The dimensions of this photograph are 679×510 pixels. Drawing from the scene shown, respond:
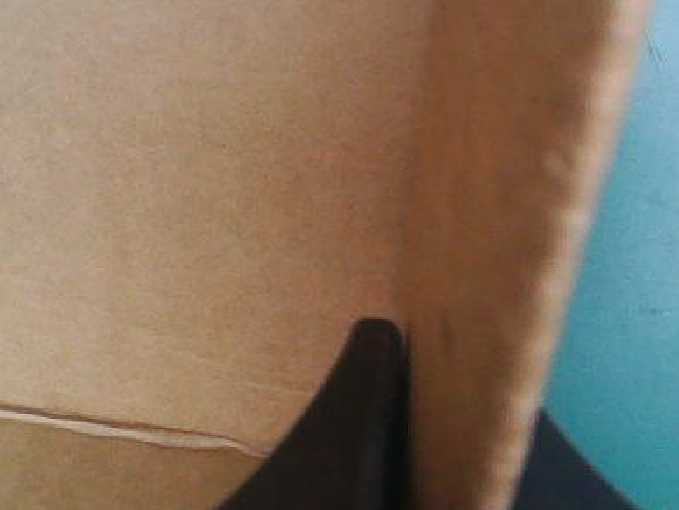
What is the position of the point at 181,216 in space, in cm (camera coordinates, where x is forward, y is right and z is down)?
(19.8, -3.5, -0.9)

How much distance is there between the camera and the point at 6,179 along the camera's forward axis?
20.0cm

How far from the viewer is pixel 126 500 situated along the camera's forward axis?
212 mm

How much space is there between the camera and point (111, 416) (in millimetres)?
216

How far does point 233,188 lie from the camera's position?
0.195 metres

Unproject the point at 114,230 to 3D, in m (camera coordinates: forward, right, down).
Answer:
(0.201, -0.050, -0.006)

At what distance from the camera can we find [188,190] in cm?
19.6

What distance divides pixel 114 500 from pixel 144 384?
0.026m

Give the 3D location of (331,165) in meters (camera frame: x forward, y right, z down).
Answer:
(0.190, -0.002, -0.020)

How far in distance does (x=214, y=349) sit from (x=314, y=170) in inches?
1.92

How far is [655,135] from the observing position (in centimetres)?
20.2

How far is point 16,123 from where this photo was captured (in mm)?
196

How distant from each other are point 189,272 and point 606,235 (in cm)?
10.1

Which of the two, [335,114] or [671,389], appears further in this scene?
[671,389]

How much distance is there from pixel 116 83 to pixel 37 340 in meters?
0.065

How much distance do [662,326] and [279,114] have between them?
109 mm

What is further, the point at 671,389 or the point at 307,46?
the point at 671,389

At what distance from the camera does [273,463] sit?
8.6 cm

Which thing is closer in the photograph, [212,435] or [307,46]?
[307,46]

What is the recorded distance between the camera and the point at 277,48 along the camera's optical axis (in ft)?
0.599
